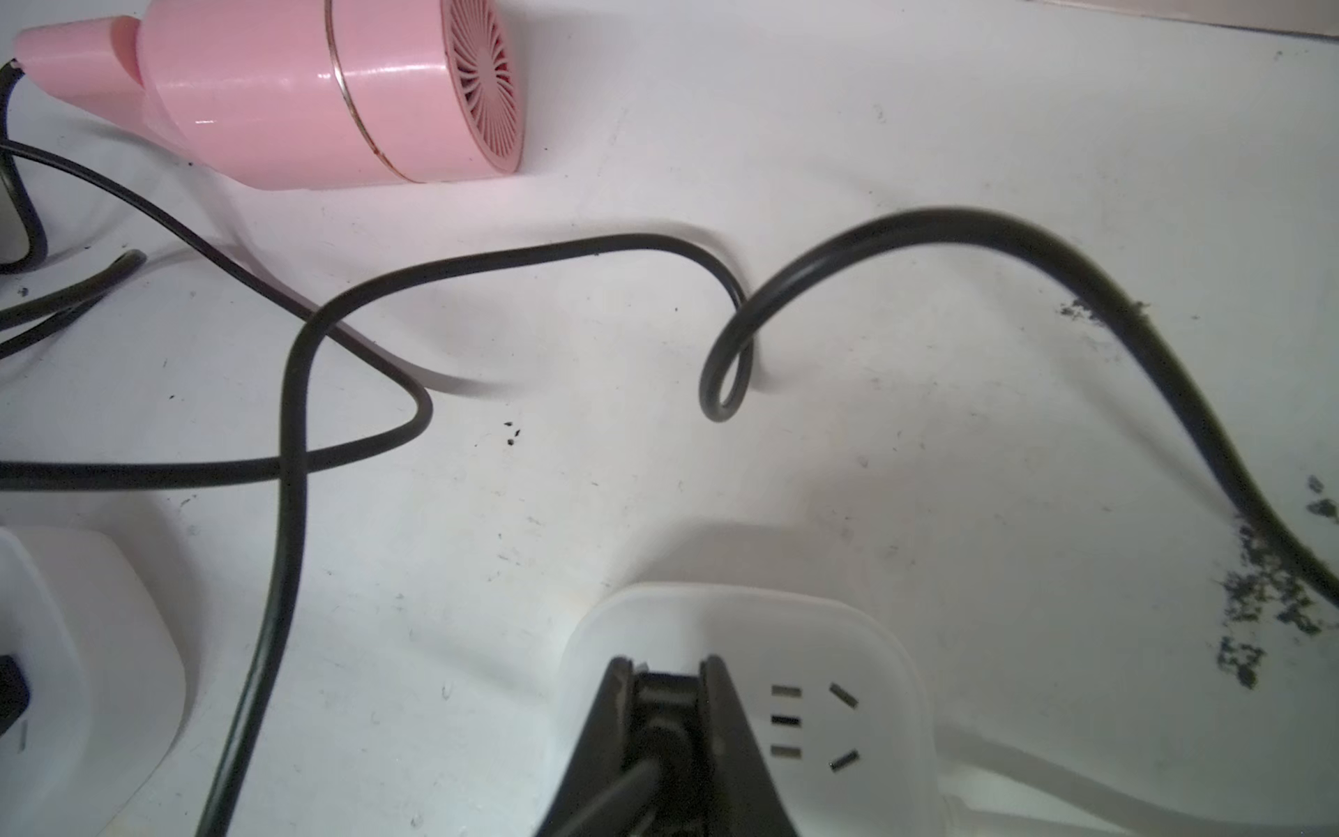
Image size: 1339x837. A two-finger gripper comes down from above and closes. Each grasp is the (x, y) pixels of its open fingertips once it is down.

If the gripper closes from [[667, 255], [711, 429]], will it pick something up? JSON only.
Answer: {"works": false, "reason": "slips"}

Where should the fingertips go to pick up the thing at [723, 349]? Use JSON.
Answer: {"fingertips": [[854, 216], [919, 330]]}

